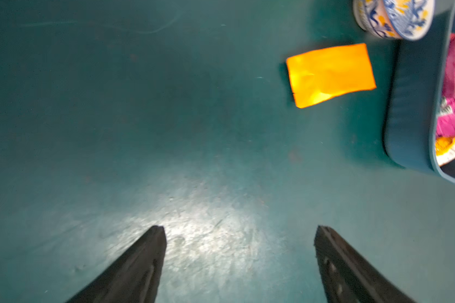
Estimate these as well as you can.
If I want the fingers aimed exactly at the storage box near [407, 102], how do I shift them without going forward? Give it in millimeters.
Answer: 242 millimetres to the right, 7 millimetres up.
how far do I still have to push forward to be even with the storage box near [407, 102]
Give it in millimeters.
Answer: 197 millimetres.
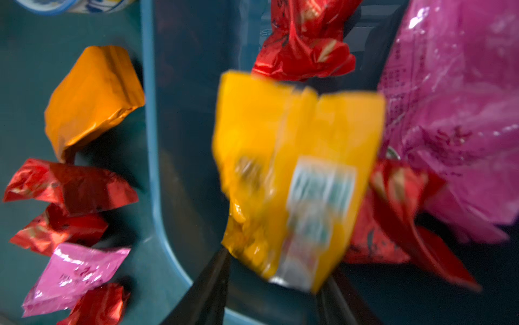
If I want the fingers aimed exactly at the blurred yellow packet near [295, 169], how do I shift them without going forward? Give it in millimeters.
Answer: 11 millimetres to the right, 57 millimetres up.
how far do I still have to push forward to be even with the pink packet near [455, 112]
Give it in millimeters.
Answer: 8 millimetres.
